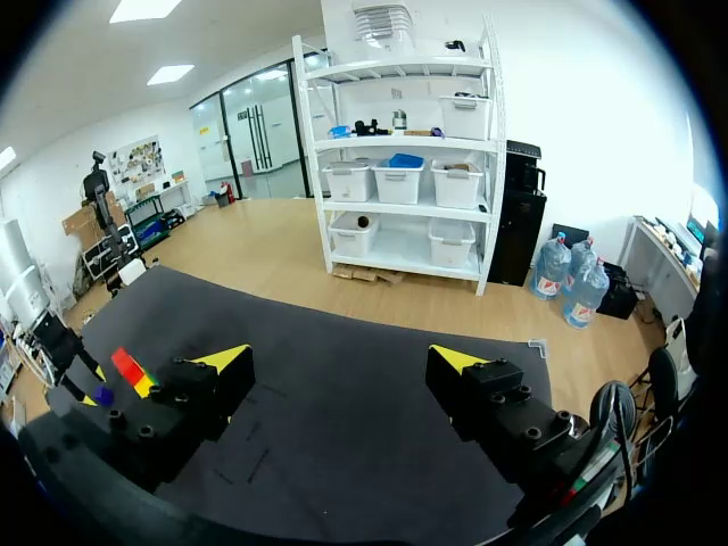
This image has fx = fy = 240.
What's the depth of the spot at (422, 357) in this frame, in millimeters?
About 340 millimeters.

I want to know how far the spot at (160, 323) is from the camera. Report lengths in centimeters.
About 44.3 centimeters.

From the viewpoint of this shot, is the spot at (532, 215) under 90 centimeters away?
no

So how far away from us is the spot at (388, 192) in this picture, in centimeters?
Estimated at 137.0 centimeters.

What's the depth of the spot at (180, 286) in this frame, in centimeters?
Somewhere near 57.1 centimeters.

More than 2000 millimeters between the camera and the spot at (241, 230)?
yes

